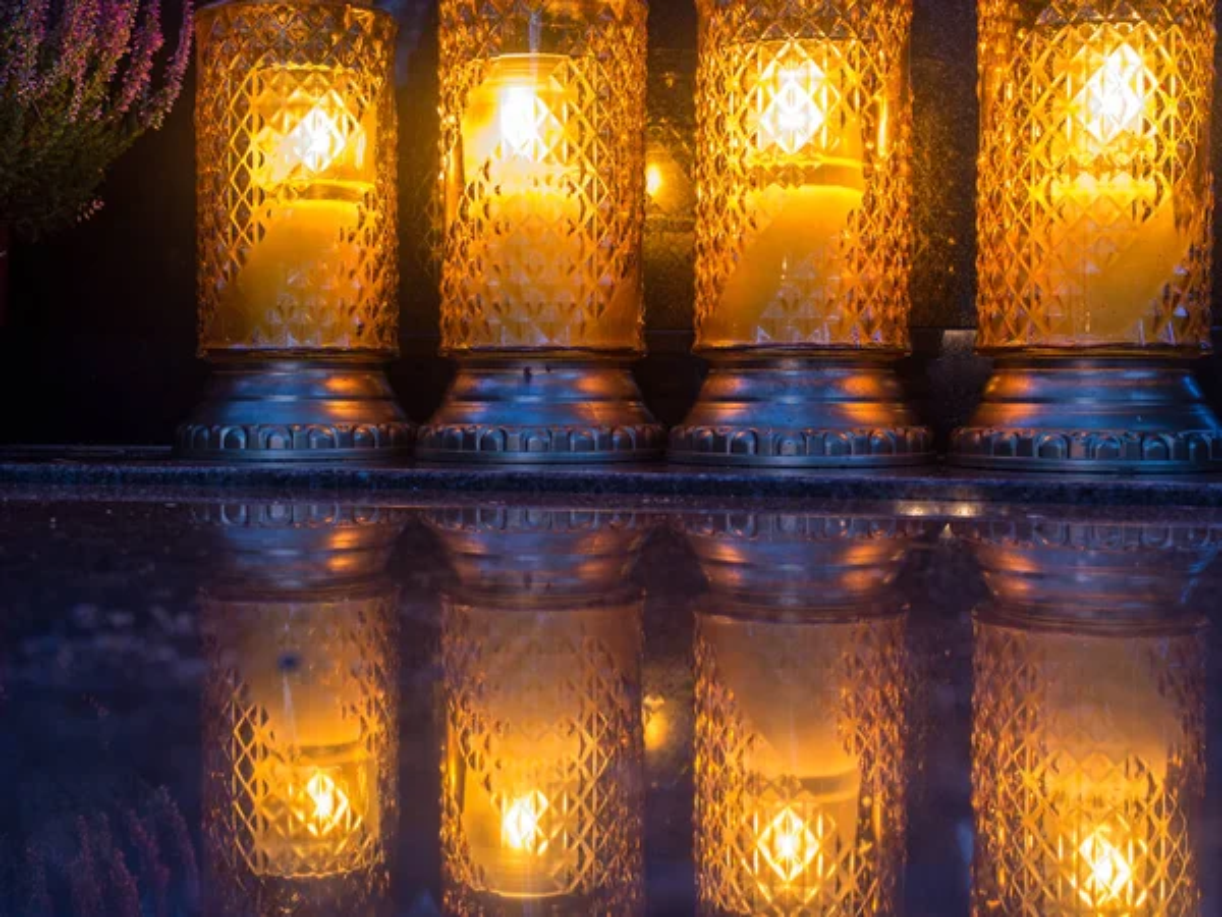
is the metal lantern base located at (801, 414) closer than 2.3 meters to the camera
Yes
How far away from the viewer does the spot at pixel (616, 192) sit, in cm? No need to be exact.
104 centimeters
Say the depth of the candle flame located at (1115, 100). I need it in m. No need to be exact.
0.98 meters
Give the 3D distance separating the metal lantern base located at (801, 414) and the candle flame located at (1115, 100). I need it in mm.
172 millimeters
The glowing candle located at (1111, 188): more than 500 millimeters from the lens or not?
Yes
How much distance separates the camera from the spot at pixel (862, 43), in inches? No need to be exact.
40 inches
